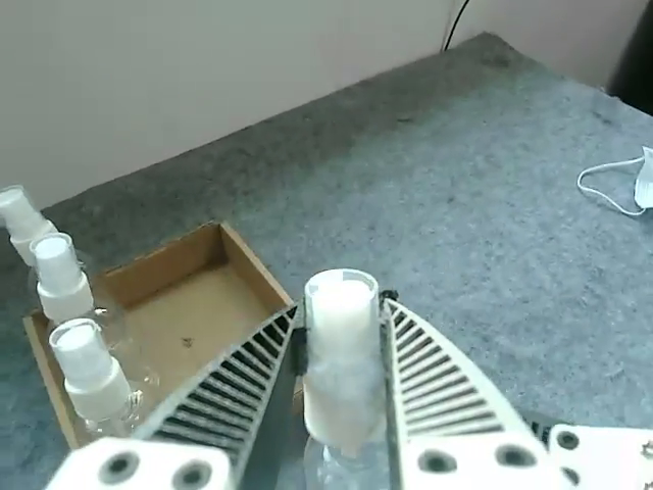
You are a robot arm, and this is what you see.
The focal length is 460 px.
How much more distant than the surface at (36, 17) is the surface at (124, 201)?
Answer: 9.4 centimeters
Distance of the surface at (369, 364) from the lens?
Answer: 12.7 centimeters
what is distance of the surface at (483, 61) to the camera
Answer: 62.4 centimeters
